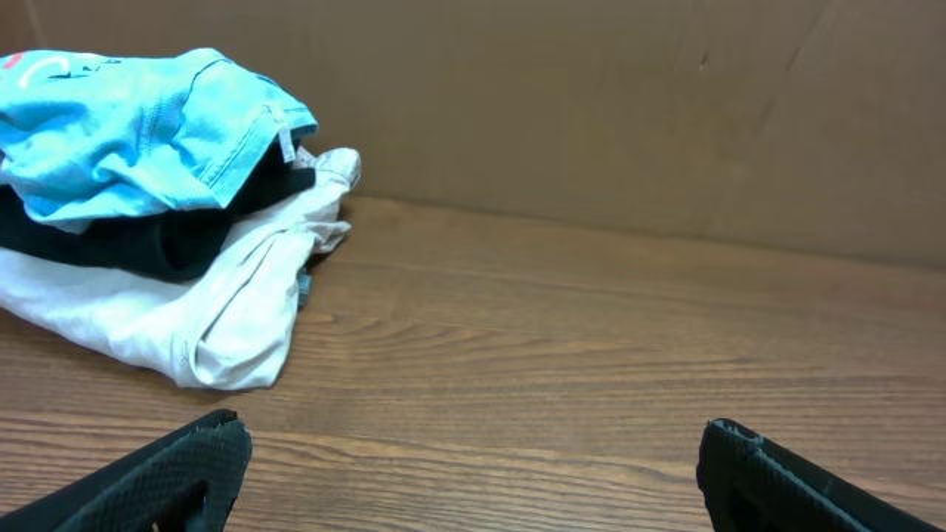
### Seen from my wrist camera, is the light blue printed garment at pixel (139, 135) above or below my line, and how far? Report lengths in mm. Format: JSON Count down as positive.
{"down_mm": -17}

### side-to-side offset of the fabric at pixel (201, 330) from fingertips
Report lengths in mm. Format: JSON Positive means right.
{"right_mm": -173}

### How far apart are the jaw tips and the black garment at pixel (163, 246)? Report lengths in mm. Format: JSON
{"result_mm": 285}

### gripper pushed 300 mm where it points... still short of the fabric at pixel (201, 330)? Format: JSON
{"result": false}

